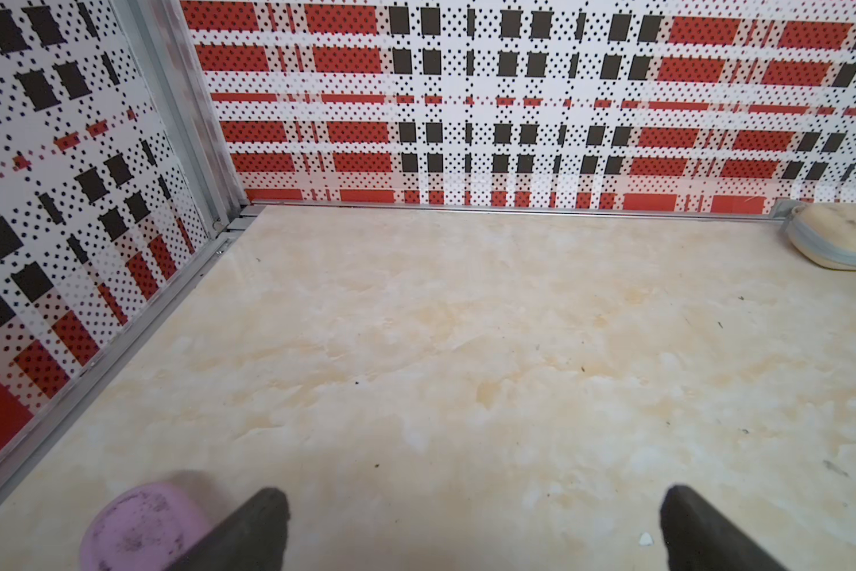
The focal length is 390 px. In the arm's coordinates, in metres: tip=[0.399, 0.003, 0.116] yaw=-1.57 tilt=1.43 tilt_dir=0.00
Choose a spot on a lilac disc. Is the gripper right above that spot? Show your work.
Lilac disc: pixel (140, 539)
Where the gripper would land: below the picture
Offset right in the picture ~ -0.136 m
Offset up in the picture ~ 0.026 m
Picture right, in the arm's axes = (cos(yaw), sin(yaw)) = (cos(-1.57), sin(-1.57)) = (0.001, -1.000)
Picture up, in the arm's axes = (-sin(yaw), cos(yaw)) = (1.000, 0.001)
Move = offset right * picture right + offset up * picture up = -0.136 * (0.001, -1.000) + 0.026 * (1.000, 0.001) = (0.026, 0.136) m
Goal = tip + move = (0.399, 0.003) + (0.026, 0.136) = (0.425, 0.139) m
Length of the move = sqrt(0.026**2 + 0.136**2) = 0.138 m
Lined up (within 0.02 m)? 0.138 >= 0.02, so no
